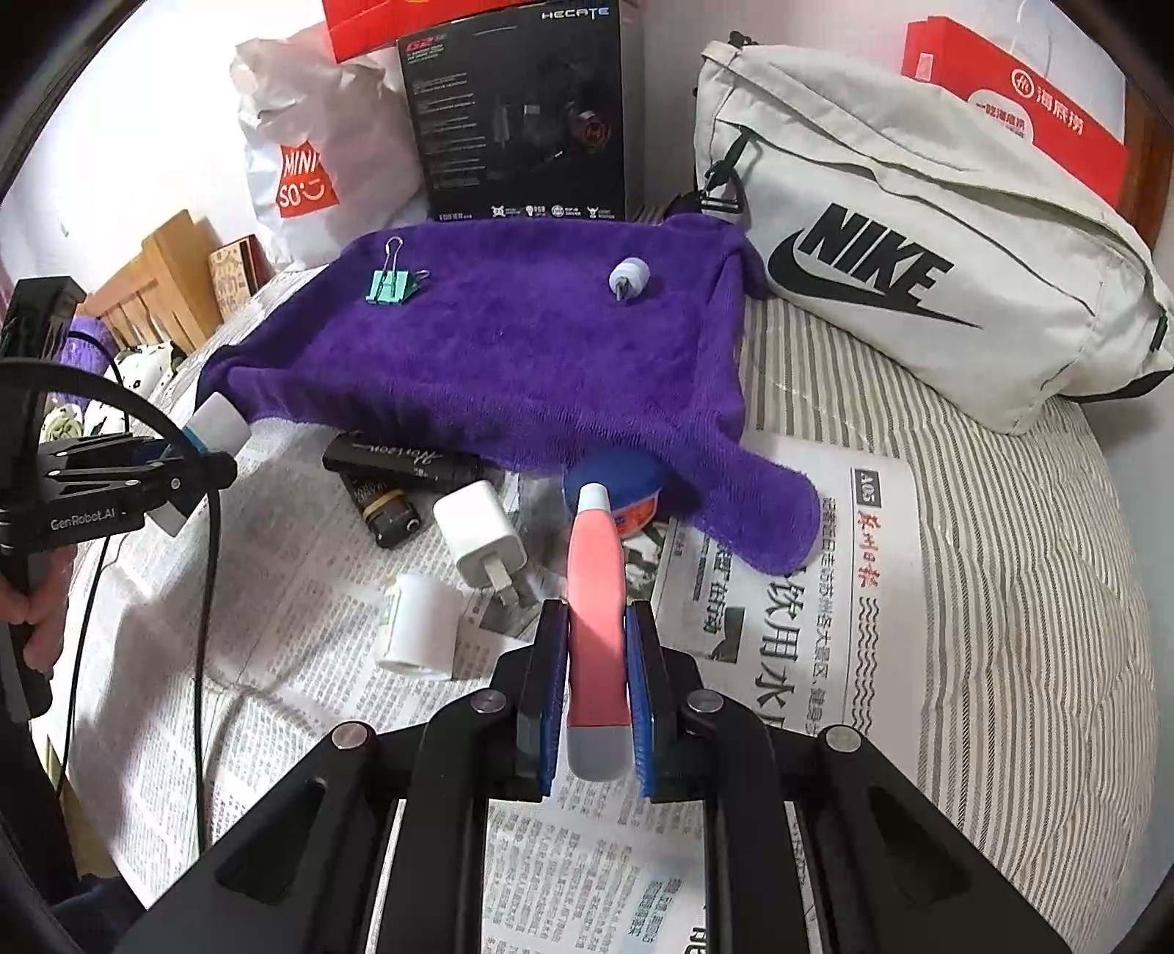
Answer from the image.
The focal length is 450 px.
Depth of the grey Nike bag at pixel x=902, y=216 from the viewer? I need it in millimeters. 174 mm.
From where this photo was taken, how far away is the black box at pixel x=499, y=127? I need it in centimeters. Depth: 29.6 cm.
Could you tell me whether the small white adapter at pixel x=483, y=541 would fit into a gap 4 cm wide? Yes.
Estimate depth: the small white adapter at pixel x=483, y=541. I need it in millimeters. About 155 mm from the camera.
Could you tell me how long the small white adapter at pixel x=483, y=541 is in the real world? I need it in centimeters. It measures roughly 4.8 cm.
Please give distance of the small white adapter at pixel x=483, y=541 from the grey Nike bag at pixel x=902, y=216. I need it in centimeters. Estimated: 27.7 cm.
